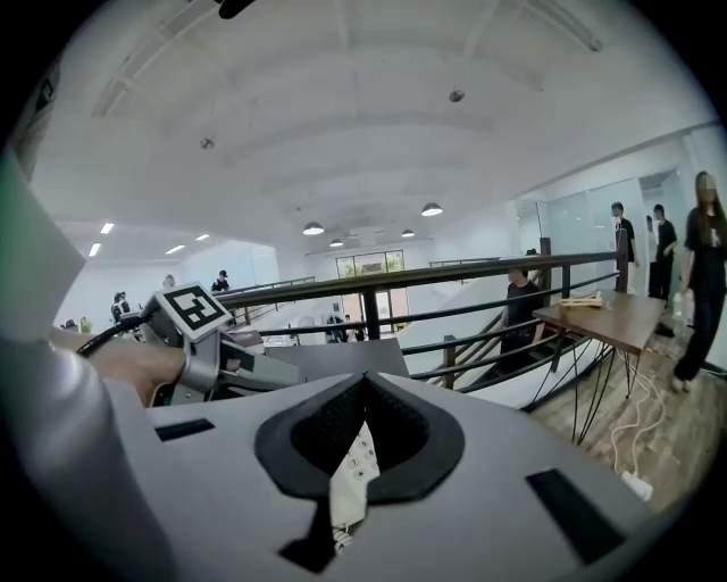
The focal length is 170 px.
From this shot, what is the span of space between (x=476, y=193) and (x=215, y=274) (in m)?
8.662

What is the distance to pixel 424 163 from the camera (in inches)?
142.76

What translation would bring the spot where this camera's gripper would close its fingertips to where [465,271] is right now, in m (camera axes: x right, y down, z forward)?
(0.505, -0.140, 0.669)

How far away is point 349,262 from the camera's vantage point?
24.428 ft

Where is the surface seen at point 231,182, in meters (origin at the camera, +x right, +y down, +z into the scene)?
(-3.073, -2.445, 2.966)

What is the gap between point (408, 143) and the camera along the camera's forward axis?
297.7cm

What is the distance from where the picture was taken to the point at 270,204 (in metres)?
4.297

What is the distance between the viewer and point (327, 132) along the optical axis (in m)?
2.488

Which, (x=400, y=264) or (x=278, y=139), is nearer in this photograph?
(x=278, y=139)

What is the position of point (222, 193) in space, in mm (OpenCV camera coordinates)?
(-3451, -2296, 3110)

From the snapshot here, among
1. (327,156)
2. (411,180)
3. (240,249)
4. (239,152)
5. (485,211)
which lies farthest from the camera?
(240,249)

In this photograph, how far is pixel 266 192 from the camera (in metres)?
3.808

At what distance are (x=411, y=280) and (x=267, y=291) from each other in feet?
2.416

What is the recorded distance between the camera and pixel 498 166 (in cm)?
264.9

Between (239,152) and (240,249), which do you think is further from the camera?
(240,249)

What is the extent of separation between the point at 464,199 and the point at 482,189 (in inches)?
33.22

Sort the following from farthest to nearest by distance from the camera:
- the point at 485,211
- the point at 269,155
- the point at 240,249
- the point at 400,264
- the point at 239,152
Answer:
the point at 400,264 > the point at 240,249 > the point at 485,211 > the point at 269,155 > the point at 239,152

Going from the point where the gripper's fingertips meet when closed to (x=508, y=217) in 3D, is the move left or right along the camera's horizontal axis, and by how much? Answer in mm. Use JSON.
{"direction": "right", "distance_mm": 3212}

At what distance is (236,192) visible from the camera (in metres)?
3.354

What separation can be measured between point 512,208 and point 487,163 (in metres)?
1.195

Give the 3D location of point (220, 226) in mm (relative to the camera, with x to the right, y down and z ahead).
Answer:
(-3816, -1642, 3610)

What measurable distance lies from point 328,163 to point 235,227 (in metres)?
3.071

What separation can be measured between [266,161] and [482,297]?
471.3 centimetres

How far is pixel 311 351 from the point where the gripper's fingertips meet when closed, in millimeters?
628

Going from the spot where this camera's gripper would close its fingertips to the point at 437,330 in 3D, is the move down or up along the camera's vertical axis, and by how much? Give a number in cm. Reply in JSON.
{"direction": "down", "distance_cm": 53.2}

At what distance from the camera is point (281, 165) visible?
3.070 m
